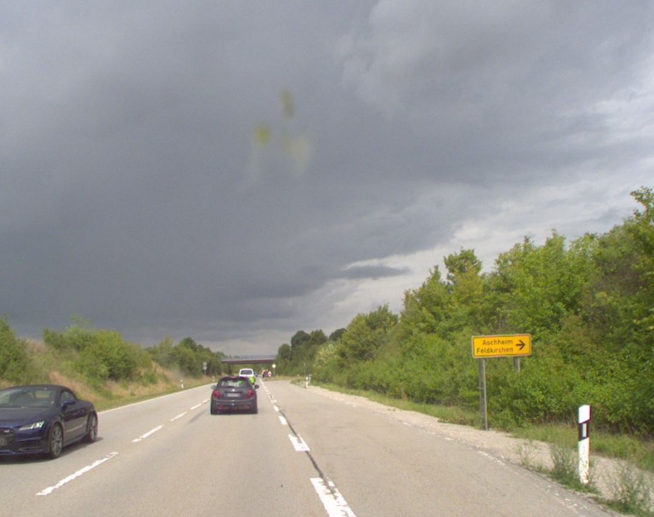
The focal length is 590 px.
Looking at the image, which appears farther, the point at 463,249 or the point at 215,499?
the point at 463,249

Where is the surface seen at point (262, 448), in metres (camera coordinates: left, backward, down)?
(1.35, -11.47, 3.79)

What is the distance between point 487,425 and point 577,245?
8.24m

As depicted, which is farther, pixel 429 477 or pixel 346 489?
pixel 429 477

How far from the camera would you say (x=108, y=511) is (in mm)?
6029

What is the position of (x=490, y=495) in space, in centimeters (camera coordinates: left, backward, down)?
(-195, -689, 280)

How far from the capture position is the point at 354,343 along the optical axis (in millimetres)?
56451

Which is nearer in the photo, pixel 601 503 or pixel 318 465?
pixel 601 503

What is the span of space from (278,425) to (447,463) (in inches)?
321

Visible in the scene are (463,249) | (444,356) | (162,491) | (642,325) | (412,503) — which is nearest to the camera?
(412,503)

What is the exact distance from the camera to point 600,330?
18.4 m

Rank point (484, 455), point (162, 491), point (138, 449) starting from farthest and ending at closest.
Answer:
1. point (138, 449)
2. point (484, 455)
3. point (162, 491)

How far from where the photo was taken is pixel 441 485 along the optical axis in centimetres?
746

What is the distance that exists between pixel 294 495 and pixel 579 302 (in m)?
14.7

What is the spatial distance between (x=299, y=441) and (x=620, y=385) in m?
7.42

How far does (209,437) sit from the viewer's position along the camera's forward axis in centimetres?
1370

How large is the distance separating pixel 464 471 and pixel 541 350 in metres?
12.0

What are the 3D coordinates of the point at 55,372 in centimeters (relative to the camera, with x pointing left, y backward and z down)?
(1775, -3621, 720)

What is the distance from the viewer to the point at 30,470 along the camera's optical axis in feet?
29.1

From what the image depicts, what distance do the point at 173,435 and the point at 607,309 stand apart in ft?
41.5

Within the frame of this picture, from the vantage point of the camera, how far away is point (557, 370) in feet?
54.2

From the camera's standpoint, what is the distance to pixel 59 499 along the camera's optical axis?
21.7ft

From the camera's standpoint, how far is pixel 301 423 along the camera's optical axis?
1693 cm
